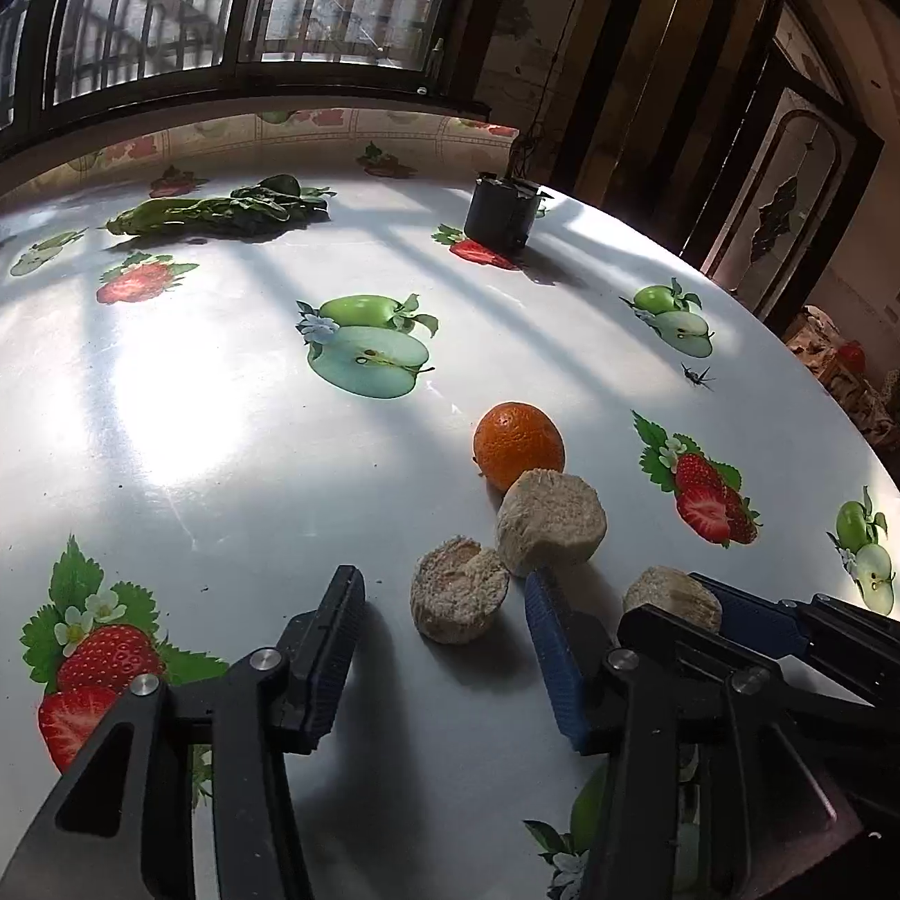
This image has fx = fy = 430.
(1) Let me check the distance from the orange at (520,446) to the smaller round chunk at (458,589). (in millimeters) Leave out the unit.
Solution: 57
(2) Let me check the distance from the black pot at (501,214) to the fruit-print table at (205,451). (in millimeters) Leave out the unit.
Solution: 296
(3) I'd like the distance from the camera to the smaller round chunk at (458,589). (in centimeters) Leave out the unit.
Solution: 11.2
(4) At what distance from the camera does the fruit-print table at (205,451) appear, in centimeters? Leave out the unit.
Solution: 14.4
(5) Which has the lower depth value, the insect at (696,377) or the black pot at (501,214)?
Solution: insect
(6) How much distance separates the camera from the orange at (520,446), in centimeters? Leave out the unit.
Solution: 14.6
